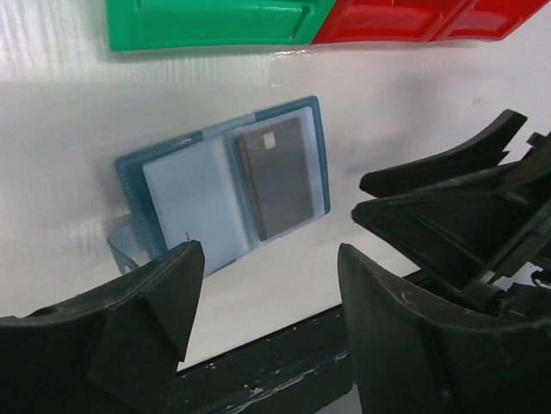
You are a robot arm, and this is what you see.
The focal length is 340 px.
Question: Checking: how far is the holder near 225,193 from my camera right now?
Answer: 23.3 centimetres

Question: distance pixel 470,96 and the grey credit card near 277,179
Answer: 27.1 centimetres

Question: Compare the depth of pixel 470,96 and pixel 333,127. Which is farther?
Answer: pixel 470,96

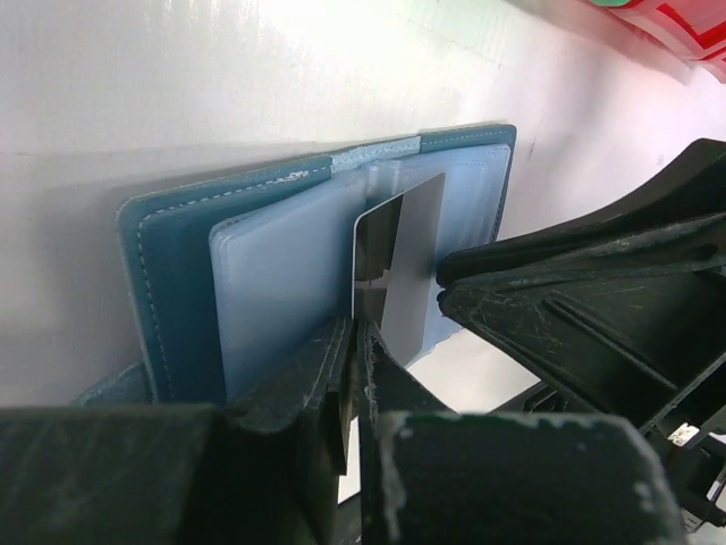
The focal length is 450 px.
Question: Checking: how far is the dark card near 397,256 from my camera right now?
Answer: 15.1 centimetres

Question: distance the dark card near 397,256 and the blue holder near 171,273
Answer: 7.5 centimetres

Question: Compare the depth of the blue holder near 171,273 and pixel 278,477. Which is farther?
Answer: the blue holder near 171,273

